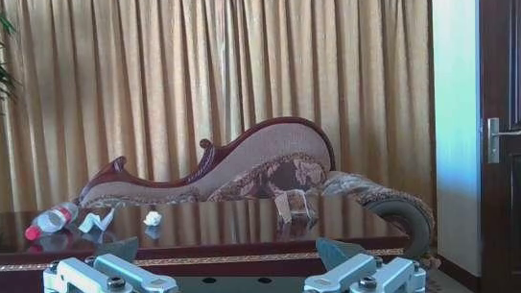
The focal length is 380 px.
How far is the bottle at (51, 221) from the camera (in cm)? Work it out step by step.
Actual size ≈ 6.1 cm
Opposite edges: (45, 210), (56, 231)
Size in the image = sqrt((56 - 45)^2 + (231 - 210)^2) = 24 px
Depth = focal length * actual size / size in the image = 380 * 6.1 / 24 = 96.6 cm
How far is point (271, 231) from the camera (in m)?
0.895
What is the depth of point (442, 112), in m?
2.401
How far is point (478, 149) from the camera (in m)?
2.036
